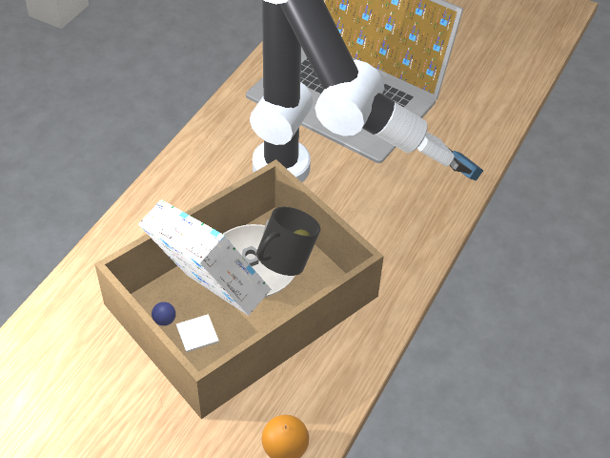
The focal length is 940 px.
1. Are the camera and the mug at column 287, row 244 separated by more than 2 feet? Reply YES or NO.
YES
2. Estimate how far from the lens the ball at column 163, row 314 is. Reply in plain English.
Roughly 5 feet.
3. what depth is point column 222, row 326 at
Reply in plain English.
The camera is 6 feet from point column 222, row 326.
4. depth from camera for the box at column 205, row 256
Reply in plain English.
It's about 5 feet away.
